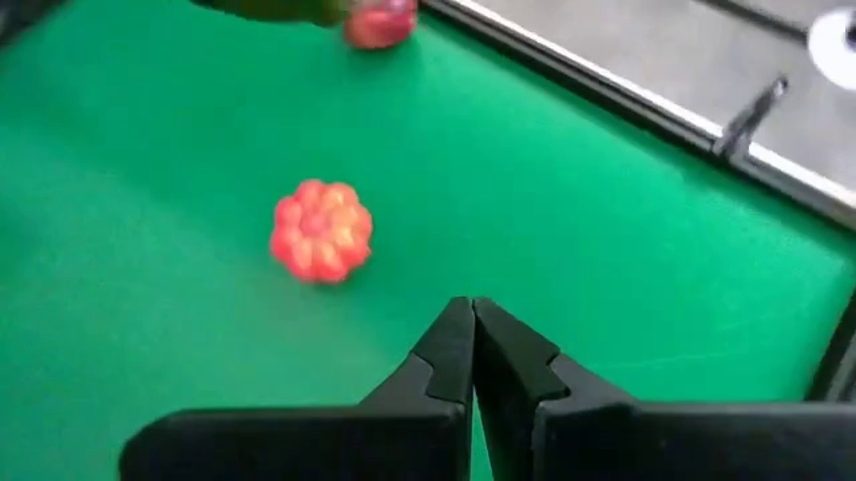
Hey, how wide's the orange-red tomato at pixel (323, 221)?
3.0 inches
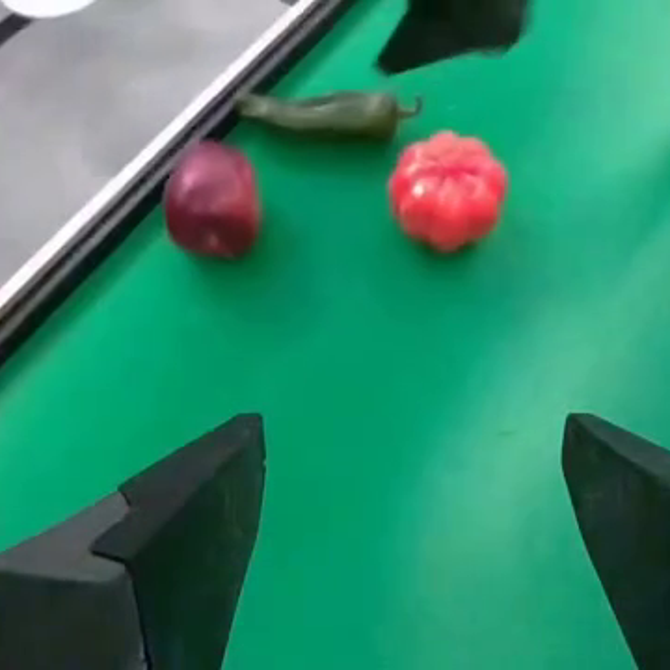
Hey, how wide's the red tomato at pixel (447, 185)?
3.0 inches
